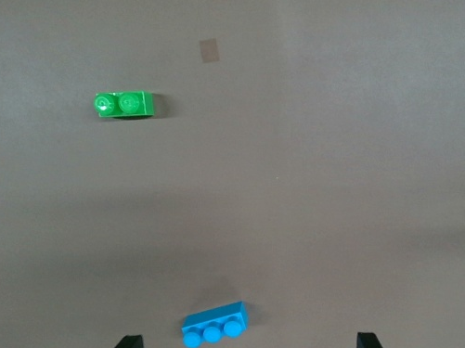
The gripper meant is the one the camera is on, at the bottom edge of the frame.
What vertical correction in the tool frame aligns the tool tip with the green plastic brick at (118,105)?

Up by 16 cm

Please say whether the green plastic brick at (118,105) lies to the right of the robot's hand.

No

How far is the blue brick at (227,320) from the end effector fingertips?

40 cm

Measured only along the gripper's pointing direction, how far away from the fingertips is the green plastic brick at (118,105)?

32 cm

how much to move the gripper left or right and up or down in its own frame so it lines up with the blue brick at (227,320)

Left by 6 cm; down by 15 cm

